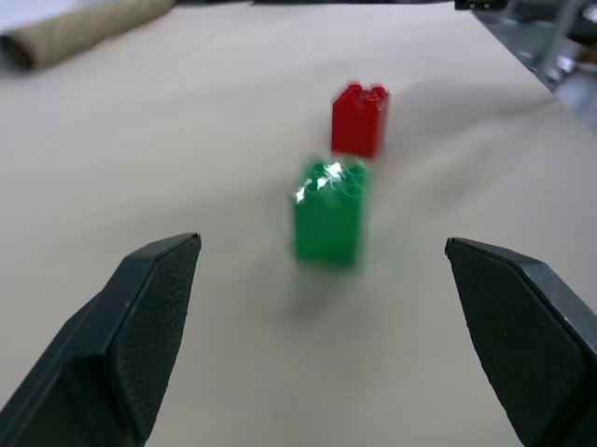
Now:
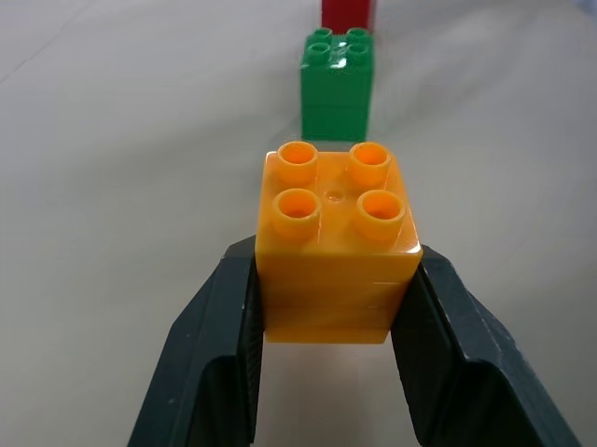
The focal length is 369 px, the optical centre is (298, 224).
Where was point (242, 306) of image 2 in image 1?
on the gripper
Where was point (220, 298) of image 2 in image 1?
on the gripper
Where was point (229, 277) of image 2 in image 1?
on the gripper
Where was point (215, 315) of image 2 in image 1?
on the gripper
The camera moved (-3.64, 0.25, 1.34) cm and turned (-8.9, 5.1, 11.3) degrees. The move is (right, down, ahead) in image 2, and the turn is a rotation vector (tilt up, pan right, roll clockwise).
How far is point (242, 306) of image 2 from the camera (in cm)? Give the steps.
In image 1: it moves with the camera, so can't triangulate
Depth by eye ≈ 6.4 cm
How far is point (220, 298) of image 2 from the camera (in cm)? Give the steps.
In image 1: it moves with the camera, so can't triangulate
Depth by eye ≈ 6.6 cm
